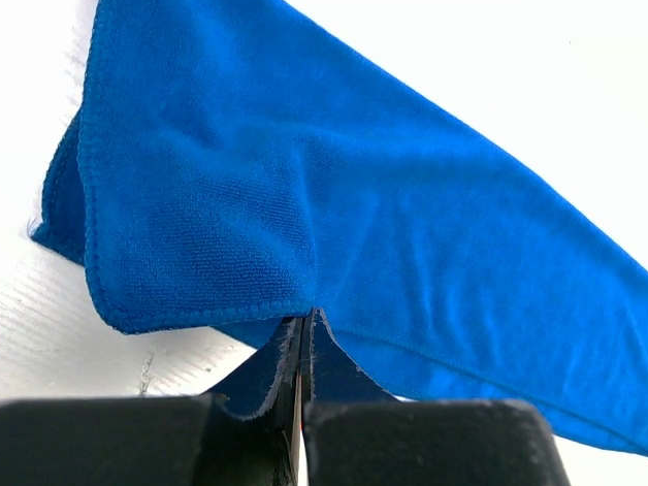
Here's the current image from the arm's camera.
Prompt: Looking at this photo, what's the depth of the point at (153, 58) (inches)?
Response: 5.9 in

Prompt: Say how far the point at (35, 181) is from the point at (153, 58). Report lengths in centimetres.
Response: 6.1 cm

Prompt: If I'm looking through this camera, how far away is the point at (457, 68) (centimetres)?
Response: 23.5 cm

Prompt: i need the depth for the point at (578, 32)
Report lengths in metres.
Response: 0.286 m

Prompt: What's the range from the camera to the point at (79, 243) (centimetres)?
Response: 14.5 cm

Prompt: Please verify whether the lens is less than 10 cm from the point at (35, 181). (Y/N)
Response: N

